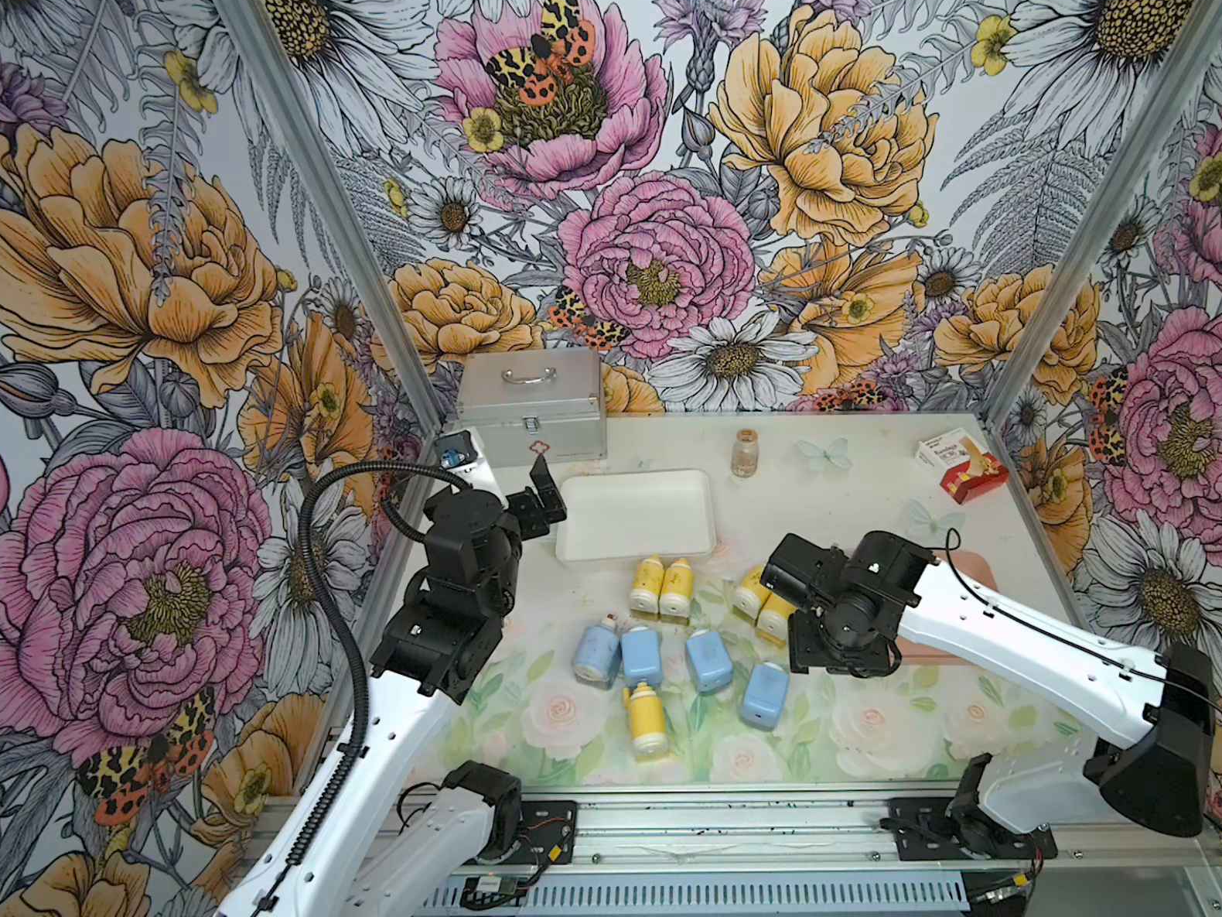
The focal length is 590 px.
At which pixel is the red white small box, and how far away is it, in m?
(966, 473), 1.091 m
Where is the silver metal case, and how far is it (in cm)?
(525, 407), 107.3 cm
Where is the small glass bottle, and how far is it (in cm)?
(745, 453), 113.1 cm
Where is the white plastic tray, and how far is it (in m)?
(667, 514), 1.115 m
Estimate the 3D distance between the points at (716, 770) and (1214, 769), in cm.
64.7
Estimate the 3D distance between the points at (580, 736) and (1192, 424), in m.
0.940
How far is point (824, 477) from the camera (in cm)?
115.3
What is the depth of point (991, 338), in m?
1.138
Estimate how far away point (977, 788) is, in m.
0.658
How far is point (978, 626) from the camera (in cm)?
47.1
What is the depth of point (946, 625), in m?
0.481
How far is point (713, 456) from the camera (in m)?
1.161
